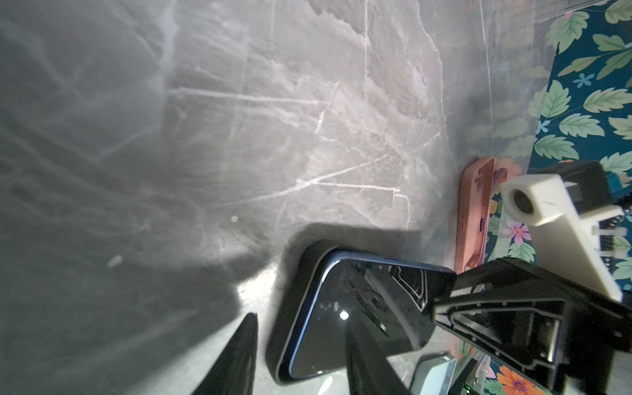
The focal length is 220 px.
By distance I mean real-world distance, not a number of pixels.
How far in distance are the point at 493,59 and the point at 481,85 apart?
0.040 m

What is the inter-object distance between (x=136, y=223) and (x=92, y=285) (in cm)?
2.1

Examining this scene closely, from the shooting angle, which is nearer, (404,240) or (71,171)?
(71,171)

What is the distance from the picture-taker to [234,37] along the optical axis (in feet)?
0.264

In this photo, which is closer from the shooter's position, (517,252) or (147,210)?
(147,210)

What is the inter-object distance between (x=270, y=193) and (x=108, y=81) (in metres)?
0.062

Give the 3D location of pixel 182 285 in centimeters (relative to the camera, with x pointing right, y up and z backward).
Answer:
(-4.6, -3.0, -8.4)

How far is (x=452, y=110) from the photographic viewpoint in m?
0.206

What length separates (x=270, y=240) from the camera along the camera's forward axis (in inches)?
4.14

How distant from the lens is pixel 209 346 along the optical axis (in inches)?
3.76

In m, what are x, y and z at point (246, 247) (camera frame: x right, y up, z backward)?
(-0.026, -0.020, -0.098)

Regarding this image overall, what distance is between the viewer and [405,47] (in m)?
0.145

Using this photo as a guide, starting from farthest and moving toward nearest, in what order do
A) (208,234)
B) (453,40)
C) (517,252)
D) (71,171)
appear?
(517,252) → (453,40) → (208,234) → (71,171)

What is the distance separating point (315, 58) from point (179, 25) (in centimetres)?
5.7

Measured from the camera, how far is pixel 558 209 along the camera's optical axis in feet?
0.494

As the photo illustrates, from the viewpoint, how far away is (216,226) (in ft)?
0.290

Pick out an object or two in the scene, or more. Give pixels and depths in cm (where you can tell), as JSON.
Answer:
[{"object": "phone", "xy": [341, 314], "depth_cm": 12.3}, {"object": "pink case", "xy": [473, 211]}]

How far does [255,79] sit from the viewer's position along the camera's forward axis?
0.088 meters
